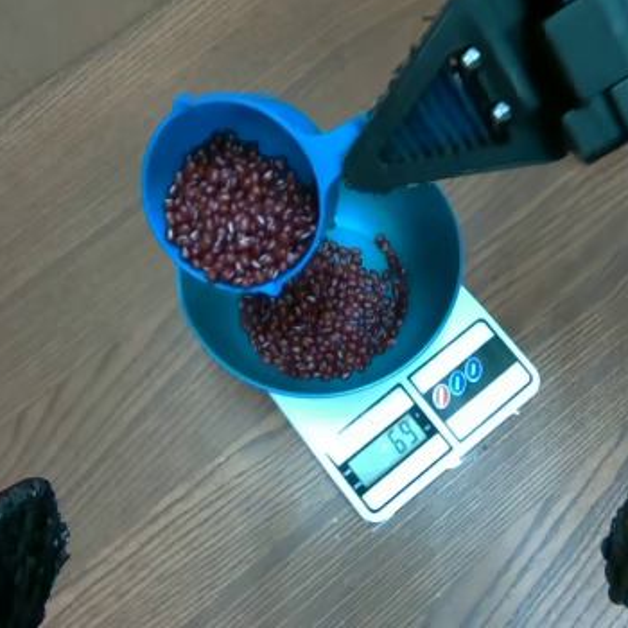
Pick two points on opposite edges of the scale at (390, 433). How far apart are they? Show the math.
Actual span ~ 15.2 cm
Opposite edges: (321, 464), (498, 325)
Apparent span = sqrt((498 - 321)**2 + (464 - 325)**2) = 225 px
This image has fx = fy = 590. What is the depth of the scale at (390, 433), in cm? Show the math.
Depth = focal length * actual span / apparent span = 590 * 15.2 / 225 = 39.9 cm
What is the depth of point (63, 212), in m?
0.478
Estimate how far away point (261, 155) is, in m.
0.258
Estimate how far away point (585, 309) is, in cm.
42.4
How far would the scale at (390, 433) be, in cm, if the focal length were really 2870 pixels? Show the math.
Depth = focal length * actual span / apparent span = 2870 * 15.2 / 225 = 193.9 cm
